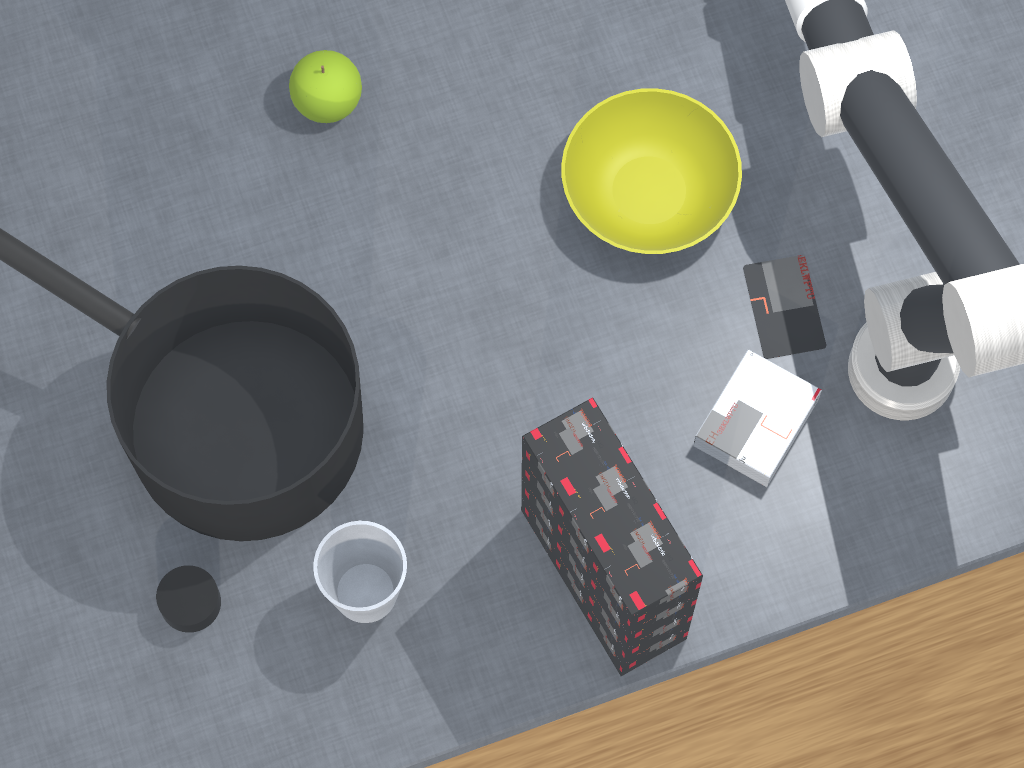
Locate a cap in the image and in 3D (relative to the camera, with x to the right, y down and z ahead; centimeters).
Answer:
(188, 598), at (-26.0, 17.2, 212.9)

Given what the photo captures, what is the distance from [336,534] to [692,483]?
1.000 feet

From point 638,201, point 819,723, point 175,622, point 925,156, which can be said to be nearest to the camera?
point 925,156

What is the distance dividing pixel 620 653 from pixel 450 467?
0.746 ft

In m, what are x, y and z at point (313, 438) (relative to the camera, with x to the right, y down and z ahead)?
(-0.164, 0.045, 2.194)

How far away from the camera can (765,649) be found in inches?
121.58

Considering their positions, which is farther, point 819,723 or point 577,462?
point 819,723

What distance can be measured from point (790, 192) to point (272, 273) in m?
0.461

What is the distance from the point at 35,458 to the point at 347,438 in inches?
11.16

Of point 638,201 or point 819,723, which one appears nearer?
point 638,201

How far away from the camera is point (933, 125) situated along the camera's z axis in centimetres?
229.2

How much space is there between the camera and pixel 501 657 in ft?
7.012

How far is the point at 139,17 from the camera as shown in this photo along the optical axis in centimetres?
232.6

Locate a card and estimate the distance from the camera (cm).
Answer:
(784,307), 223.5 cm

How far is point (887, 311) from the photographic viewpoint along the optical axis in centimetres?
206.8

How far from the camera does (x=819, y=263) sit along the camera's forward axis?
2250mm

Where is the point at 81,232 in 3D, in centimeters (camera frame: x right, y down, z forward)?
(-36.7, -12.9, 225.9)

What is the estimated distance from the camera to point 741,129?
229.0 centimetres

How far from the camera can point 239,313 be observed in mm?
2211
